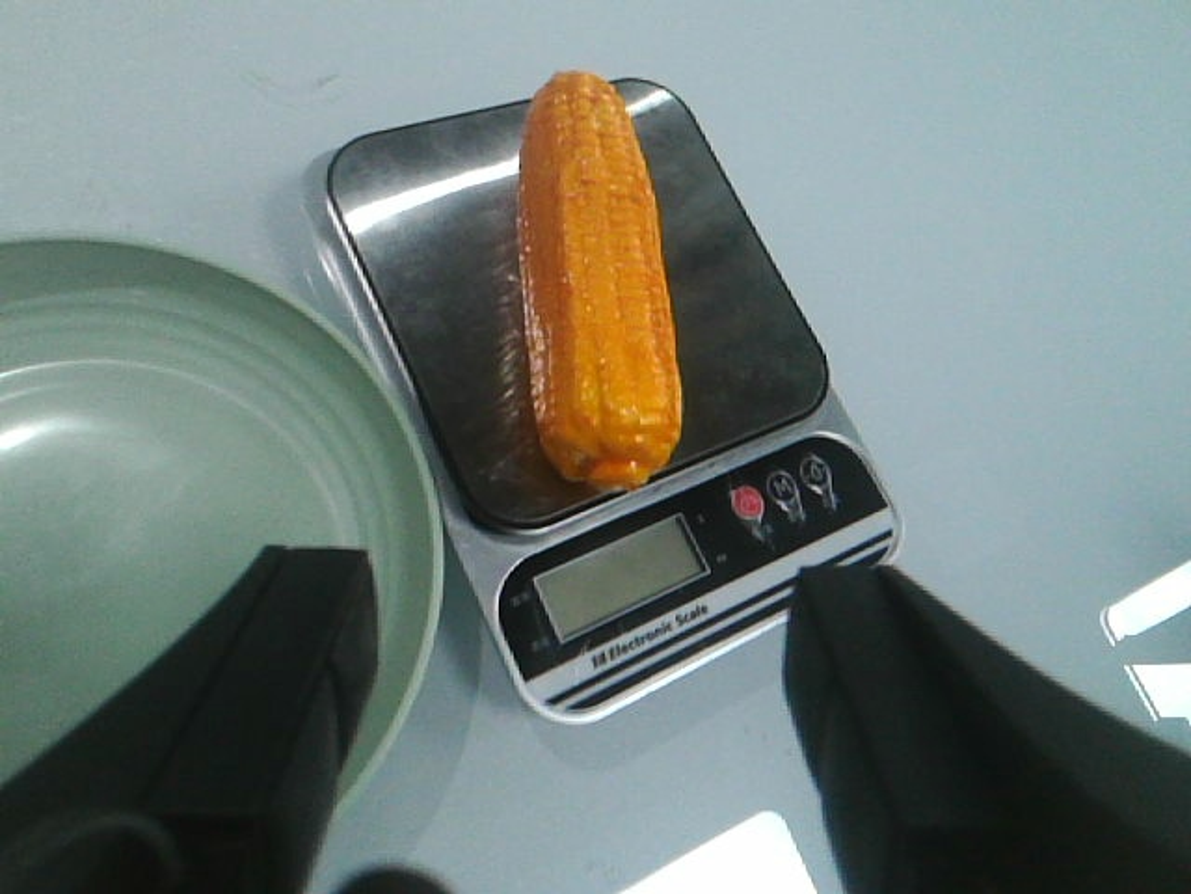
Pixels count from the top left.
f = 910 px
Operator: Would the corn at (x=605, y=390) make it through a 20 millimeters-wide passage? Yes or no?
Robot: No
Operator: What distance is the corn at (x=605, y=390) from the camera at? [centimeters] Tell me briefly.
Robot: The corn at (x=605, y=390) sits 24.4 centimeters from the camera.
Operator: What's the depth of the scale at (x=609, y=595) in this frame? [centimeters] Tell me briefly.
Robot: The camera sees the scale at (x=609, y=595) at a depth of 27.7 centimeters.
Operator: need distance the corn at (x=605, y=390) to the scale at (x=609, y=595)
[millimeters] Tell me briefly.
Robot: The corn at (x=605, y=390) and the scale at (x=609, y=595) sit about 70 millimeters from each other.
